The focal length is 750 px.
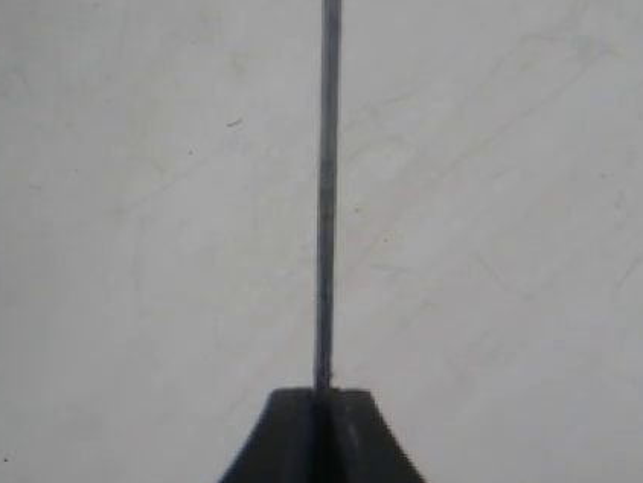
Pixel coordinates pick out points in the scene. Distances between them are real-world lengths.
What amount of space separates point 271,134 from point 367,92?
0.102ft

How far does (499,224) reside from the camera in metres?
0.208

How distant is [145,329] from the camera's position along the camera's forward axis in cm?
24.4

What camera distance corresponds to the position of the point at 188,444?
249 mm

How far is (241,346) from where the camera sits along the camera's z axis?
0.775ft

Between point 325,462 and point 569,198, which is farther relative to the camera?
point 569,198

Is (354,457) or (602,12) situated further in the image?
(602,12)

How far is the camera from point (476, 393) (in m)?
0.219

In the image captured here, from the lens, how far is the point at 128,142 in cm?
23.2

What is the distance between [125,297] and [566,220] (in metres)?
0.138

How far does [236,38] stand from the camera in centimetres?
21.7

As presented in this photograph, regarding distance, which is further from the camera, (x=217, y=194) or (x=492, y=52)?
(x=217, y=194)

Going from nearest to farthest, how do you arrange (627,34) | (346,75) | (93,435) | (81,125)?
(627,34)
(346,75)
(81,125)
(93,435)

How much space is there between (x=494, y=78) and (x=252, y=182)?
75 mm

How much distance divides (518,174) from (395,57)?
0.152ft

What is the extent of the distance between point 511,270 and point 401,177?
0.040 m

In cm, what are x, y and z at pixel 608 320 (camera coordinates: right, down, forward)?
(7.8, 2.2, 20.5)

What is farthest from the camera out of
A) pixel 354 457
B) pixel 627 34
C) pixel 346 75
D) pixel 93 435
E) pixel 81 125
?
pixel 93 435

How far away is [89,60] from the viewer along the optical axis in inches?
9.05

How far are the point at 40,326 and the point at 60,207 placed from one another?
4.3 centimetres

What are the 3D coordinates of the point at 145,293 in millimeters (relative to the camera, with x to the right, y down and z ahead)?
(-57, 17, 241)

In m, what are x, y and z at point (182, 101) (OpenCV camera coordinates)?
(-0.042, -0.042, 0.225)

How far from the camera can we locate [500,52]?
7.83 inches
